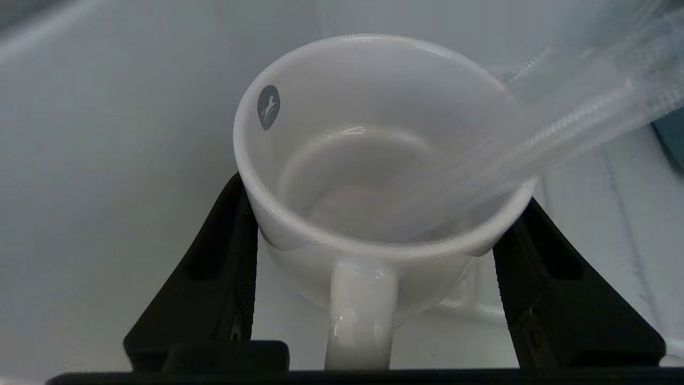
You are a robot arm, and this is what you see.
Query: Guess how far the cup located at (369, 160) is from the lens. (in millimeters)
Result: 137 millimeters
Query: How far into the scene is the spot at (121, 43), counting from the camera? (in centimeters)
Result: 26.7 centimeters
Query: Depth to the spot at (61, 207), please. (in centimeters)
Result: 28.0 centimeters
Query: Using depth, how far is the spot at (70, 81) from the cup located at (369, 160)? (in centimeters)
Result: 28.3 centimeters
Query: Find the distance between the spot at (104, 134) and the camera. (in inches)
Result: 11.9 inches
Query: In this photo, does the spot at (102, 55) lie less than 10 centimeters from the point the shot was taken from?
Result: no
